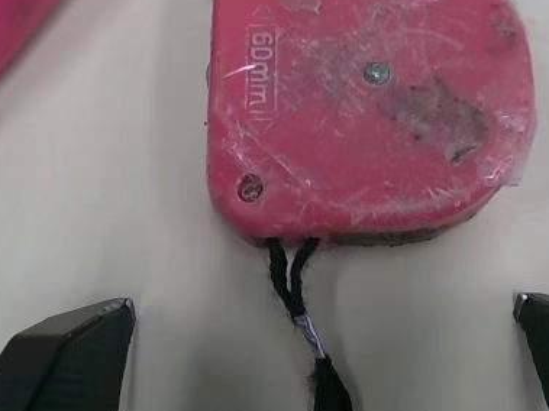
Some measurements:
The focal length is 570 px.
The direct distance between the spot at pixel x=28, y=44 and the pink tape measure at x=361, y=94 works out to 6.9 cm.
The distance from the camera to the pink tape measure at x=361, y=94 is 9.3 cm.
The spot at pixel x=136, y=352 lies at roughly 9.9 cm from the camera.
For the spot at pixel x=28, y=44 versus the spot at pixel x=229, y=175, the deeper object is the spot at pixel x=28, y=44.
In camera coordinates, the spot at pixel x=523, y=297 has a depth of 9.7 cm.
